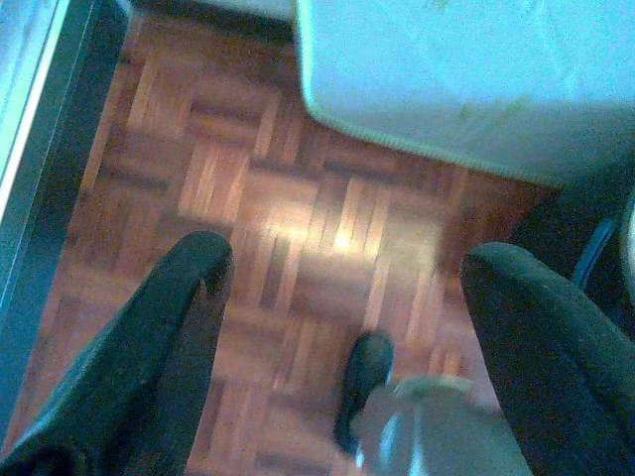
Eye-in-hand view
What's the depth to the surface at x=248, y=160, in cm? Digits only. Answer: 66.8
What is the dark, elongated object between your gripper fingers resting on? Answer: It appears to be resting on the wooden parquet floor.
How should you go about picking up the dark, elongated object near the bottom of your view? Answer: Grip it gently across its narrow sides.
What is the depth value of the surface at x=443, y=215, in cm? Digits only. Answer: 66.9
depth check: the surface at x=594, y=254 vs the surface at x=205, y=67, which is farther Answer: surface at x=205, y=67
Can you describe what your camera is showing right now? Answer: My two dark gripper fingers are over a shiny reddish-brown parquet floor, with a pale, round-cornered surface at the top and a dark, elongated object and a blurry pale object near the bottom.
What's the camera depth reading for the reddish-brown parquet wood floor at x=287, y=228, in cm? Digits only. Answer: 65.8
